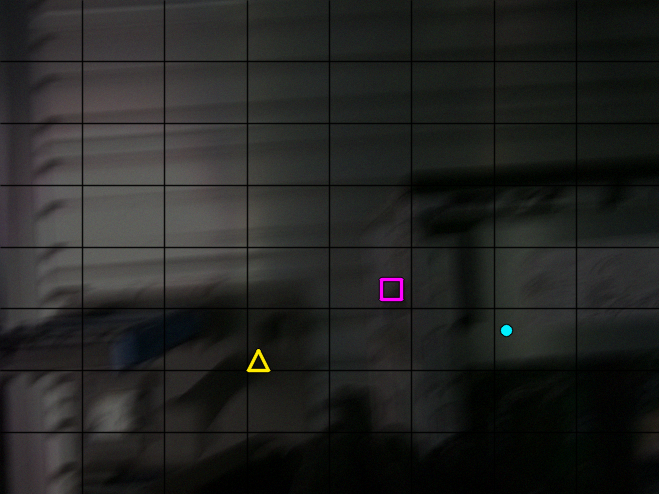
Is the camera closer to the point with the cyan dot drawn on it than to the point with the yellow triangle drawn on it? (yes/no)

yes

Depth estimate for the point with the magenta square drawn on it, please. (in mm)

338

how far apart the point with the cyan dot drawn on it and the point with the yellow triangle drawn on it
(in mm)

223

